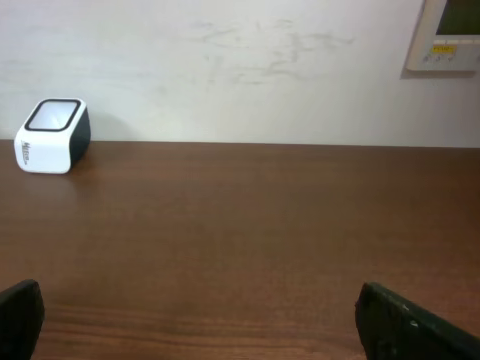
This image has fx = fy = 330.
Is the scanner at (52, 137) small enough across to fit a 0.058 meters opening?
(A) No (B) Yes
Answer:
A
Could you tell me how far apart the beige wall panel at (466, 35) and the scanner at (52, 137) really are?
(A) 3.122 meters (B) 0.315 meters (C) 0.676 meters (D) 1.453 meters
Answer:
C
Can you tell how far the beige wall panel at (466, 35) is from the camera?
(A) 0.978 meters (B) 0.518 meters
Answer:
B
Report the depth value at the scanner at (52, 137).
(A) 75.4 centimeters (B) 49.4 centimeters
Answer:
B
